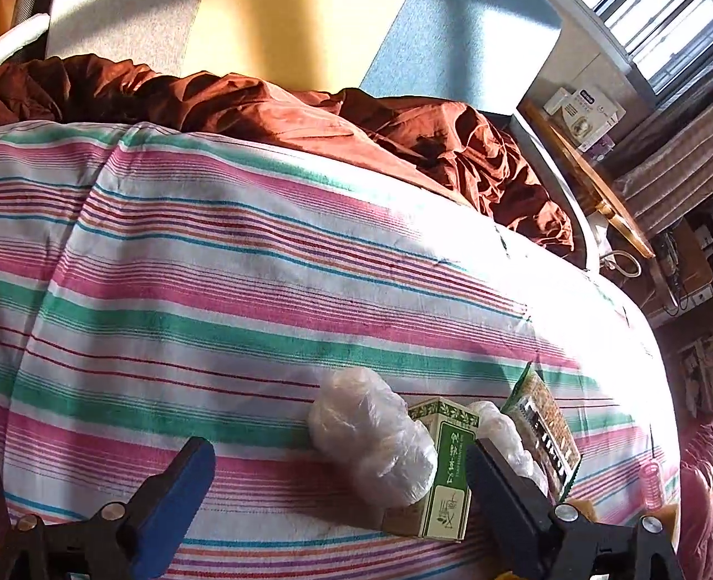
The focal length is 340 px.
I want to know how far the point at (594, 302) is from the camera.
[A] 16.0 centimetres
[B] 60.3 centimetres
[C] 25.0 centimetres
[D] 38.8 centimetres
[D] 38.8 centimetres
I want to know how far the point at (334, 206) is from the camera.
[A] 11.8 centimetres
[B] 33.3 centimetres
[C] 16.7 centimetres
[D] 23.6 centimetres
[D] 23.6 centimetres
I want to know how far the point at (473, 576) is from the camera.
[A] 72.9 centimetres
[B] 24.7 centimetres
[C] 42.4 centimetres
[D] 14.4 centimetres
[D] 14.4 centimetres
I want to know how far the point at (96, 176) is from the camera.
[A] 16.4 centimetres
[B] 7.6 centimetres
[A] 16.4 centimetres
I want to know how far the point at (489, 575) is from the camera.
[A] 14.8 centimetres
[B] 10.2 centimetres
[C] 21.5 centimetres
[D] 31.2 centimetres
[A] 14.8 centimetres
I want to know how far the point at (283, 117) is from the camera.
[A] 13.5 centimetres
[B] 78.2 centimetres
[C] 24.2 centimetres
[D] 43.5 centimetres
[C] 24.2 centimetres
